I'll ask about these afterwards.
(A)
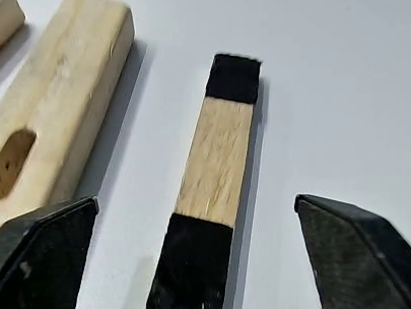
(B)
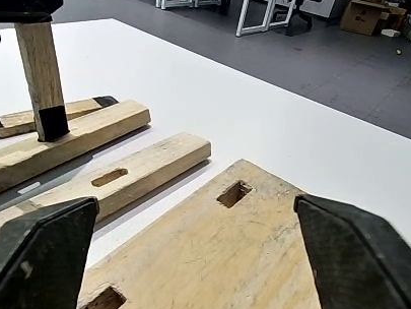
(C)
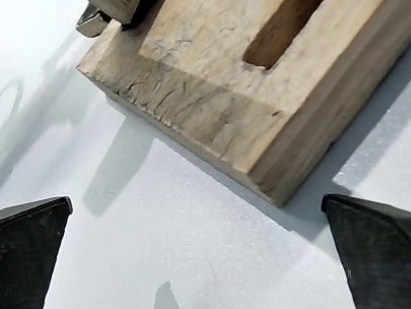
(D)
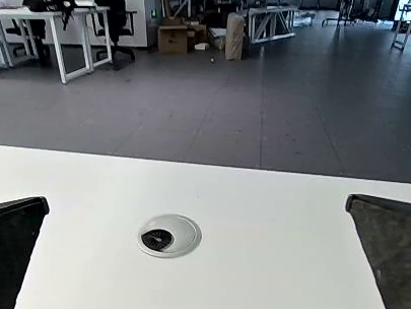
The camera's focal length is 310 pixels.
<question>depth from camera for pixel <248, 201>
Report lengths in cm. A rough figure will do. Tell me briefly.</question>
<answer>Around 32 cm.</answer>
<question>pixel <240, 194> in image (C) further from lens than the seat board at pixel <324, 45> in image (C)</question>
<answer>yes</answer>
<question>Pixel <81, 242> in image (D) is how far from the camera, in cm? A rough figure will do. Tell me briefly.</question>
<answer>Roughly 26 cm.</answer>
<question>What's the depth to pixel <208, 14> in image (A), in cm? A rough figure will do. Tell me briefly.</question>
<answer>I'd say 21 cm.</answer>
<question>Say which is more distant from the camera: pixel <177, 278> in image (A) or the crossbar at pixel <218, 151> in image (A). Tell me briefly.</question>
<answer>The crossbar at pixel <218, 151> in image (A), it's more distant.</answer>
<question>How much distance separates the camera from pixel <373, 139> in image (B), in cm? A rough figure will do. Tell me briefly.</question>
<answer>Its depth is about 41 cm.</answer>
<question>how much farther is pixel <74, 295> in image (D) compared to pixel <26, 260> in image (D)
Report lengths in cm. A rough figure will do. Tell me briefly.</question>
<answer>Something like 13 cm.</answer>
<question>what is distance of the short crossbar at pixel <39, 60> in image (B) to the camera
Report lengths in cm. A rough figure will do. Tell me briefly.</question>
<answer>Around 25 cm.</answer>
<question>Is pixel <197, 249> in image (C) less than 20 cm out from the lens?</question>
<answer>yes</answer>
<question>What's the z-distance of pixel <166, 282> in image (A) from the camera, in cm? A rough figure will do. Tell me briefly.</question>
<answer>The depth is 10 cm.</answer>
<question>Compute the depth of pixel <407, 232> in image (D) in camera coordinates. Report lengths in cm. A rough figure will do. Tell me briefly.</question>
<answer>It's roughly 7 cm from the lens.</answer>
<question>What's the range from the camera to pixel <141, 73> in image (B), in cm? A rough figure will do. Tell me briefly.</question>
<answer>It's roughly 49 cm from the lens.</answer>
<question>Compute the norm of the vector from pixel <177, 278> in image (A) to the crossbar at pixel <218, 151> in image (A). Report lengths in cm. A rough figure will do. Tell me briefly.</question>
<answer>Roughly 5 cm in a straight line.</answer>
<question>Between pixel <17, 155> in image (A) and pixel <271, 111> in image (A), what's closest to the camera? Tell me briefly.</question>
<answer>Should be pixel <17, 155> in image (A).</answer>
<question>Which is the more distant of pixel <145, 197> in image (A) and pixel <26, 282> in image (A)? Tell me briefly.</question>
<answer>Pixel <145, 197> in image (A) is further.</answer>
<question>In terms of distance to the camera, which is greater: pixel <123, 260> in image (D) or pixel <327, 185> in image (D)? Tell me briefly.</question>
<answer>Pixel <327, 185> in image (D) is more distant.</answer>
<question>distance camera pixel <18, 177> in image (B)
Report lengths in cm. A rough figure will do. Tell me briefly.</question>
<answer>I'd estimate 25 cm.</answer>
